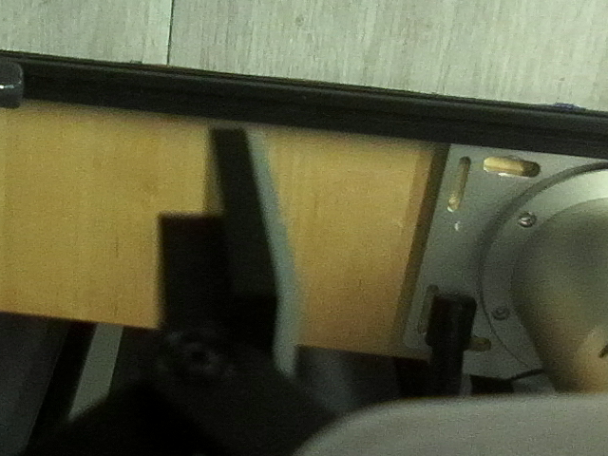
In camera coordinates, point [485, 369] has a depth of 60.7 centimeters.
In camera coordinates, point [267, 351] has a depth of 11.3 centimeters.
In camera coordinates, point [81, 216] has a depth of 56.9 centimeters.
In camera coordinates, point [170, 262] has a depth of 12.7 centimeters.
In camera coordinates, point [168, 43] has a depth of 53.1 centimeters.
